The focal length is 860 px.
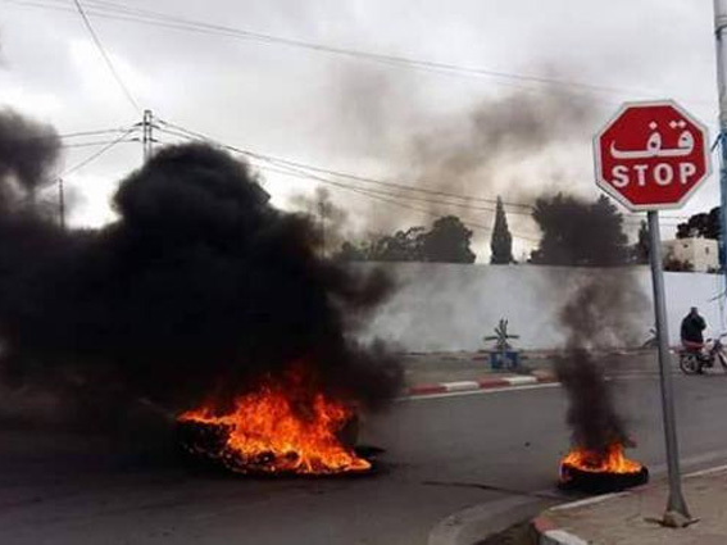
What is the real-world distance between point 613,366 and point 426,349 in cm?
1190

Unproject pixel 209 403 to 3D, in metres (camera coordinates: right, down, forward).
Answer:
(-1.59, 1.36, 8.87)

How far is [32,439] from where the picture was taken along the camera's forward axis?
1030 cm

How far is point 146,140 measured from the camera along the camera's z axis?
18.2m

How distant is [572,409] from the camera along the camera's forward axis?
24.6ft

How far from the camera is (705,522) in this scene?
18.3 ft

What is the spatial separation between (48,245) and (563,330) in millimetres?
5597

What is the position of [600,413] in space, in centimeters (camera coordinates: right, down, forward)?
(204, 121, 736)

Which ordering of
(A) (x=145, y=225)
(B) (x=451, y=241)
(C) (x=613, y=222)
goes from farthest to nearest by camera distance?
(B) (x=451, y=241) → (A) (x=145, y=225) → (C) (x=613, y=222)

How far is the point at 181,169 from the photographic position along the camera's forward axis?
31.4 ft

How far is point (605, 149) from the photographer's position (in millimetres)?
5726

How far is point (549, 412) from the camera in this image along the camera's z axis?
13437 mm

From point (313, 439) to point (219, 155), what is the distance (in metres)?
3.63

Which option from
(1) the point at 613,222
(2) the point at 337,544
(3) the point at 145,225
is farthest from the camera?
(3) the point at 145,225

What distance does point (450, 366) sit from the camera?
73.6ft

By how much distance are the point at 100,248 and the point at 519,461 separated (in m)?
5.06

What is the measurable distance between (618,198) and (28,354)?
674cm

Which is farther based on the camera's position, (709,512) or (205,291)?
(205,291)

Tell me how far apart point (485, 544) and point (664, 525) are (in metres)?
1.20

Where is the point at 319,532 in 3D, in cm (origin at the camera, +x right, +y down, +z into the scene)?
(-31, 185, 610)

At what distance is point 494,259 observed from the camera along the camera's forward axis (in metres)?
13.4

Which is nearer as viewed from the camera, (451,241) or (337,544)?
(337,544)

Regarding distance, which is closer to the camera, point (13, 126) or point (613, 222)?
point (613, 222)
